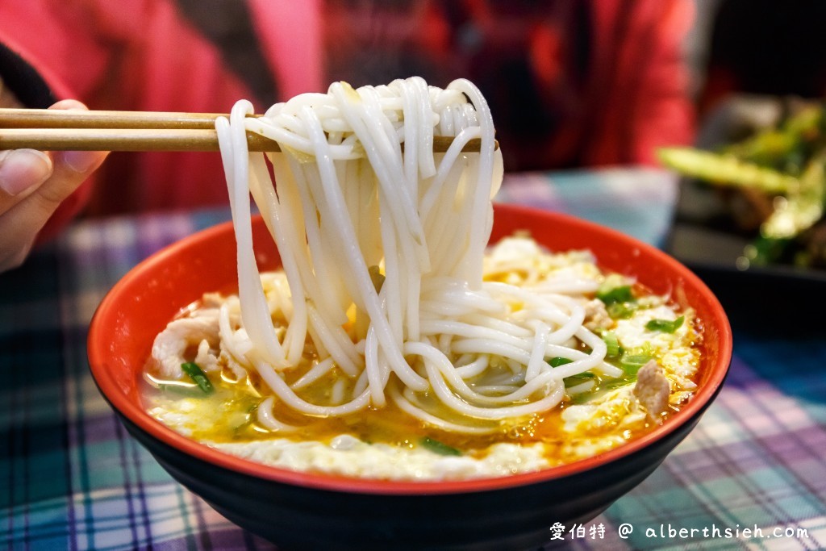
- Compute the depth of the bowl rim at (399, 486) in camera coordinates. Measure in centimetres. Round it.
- 25 cm
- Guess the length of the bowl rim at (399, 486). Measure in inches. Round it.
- 6 in
